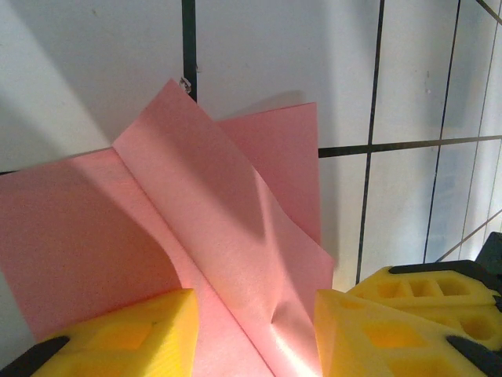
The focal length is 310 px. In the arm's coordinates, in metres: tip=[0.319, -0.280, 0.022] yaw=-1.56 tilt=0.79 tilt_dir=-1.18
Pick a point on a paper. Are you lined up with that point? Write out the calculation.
Paper: pixel (196, 220)
Going straight down, the gripper lands at: (234, 291)
Gap right in the picture ~ -0.013 m
Gap up in the picture ~ 0.026 m
Picture right, in the arm's axes = (cos(yaw), sin(yaw)) = (cos(-1.56), sin(-1.56)) = (0.011, -1.000)
Picture up, in the arm's axes = (-sin(yaw), cos(yaw)) = (1.000, 0.011)
Move = gap right * picture right + gap up * picture up = -0.013 * (0.011, -1.000) + 0.026 * (1.000, 0.011) = (0.026, 0.013) m
Goal = tip + move = (0.319, -0.280) + (0.026, 0.013) = (0.345, -0.267) m
Distance to move = sqrt(0.026**2 + 0.013**2) = 0.029 m
Lined up (within 0.02 m)? 0.029 >= 0.02, so no
